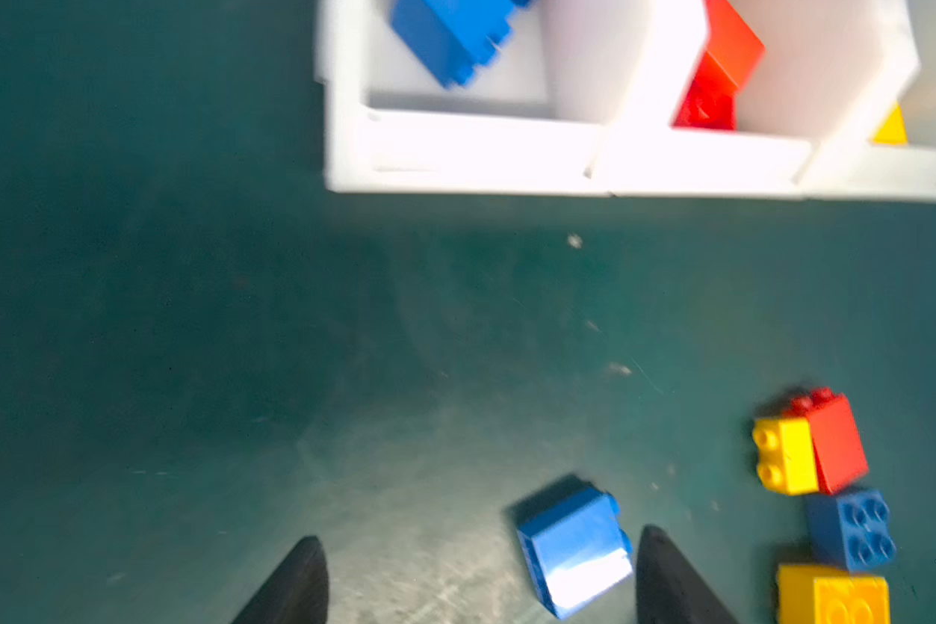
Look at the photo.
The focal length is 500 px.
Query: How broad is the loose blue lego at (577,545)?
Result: I'd say 4.1 centimetres.
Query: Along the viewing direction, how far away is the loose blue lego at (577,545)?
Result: It's 20.0 centimetres away.
